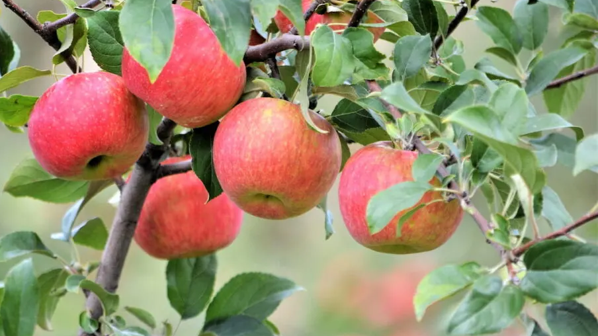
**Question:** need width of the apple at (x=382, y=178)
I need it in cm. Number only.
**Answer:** 7.0

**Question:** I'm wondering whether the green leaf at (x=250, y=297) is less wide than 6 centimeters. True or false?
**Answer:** True

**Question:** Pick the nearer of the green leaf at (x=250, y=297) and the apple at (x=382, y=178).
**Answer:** apple

